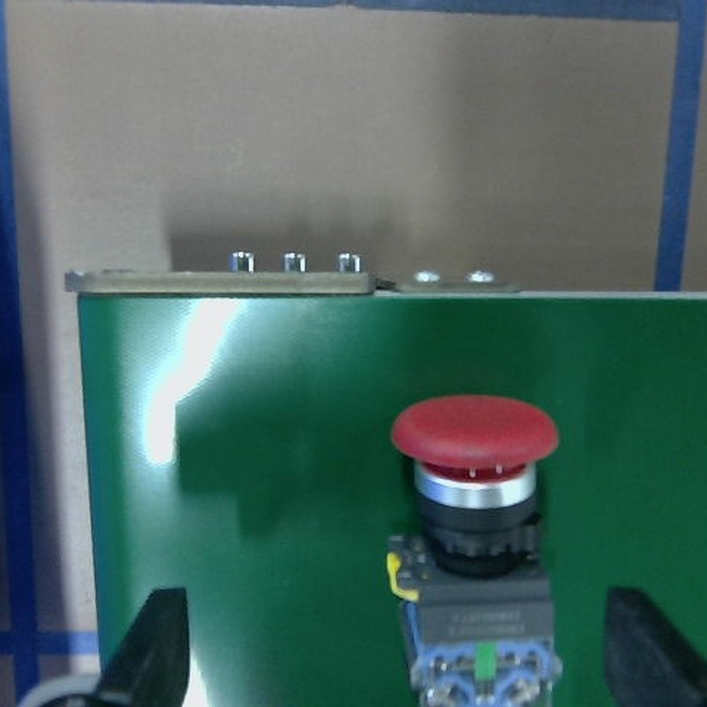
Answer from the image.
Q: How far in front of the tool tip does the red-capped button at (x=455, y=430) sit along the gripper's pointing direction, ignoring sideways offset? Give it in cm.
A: 1.9 centimetres.
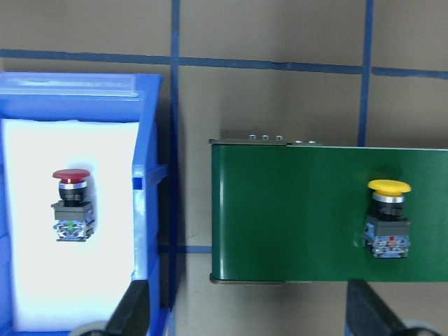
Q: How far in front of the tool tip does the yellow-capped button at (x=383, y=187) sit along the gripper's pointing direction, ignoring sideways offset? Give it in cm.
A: 18.6 centimetres.
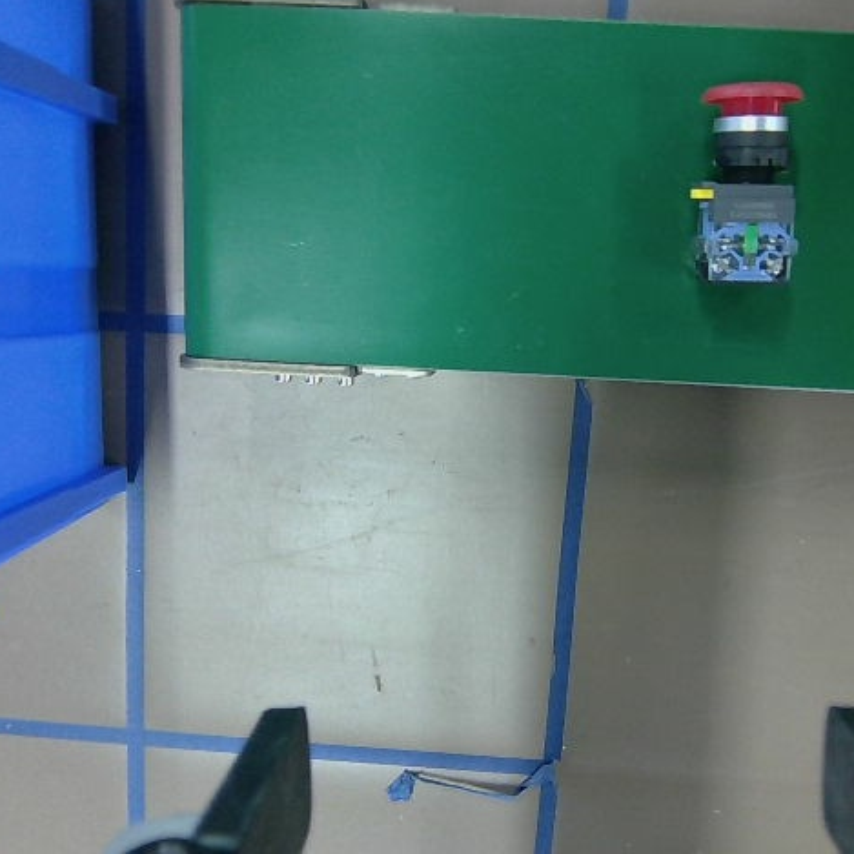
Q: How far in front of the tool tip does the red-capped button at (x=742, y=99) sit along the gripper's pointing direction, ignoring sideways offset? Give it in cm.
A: 20.6 centimetres.
